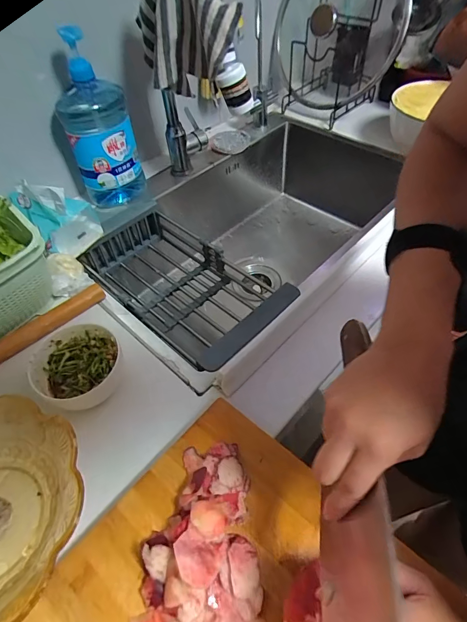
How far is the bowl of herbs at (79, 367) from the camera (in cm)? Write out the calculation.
Edge pixels: (28, 367), (120, 367)
True size ≈ 11.5 cm
Apparent size = 120 - 28 = 92 px
Focal length ≈ 370 px
Depth = focal length · true size / apparent size = 370 · 11.5 / 92 = 46.2 cm
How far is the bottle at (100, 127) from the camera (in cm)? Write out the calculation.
Edge pixels: (63, 25), (123, 205)
True size ≈ 33.2 cm
Apparent size = √((123 - 63)² + (205 - 25)²) = 190 px
Depth = focal length · true size / apparent size = 370 · 33.2 / 190 = 64.7 cm
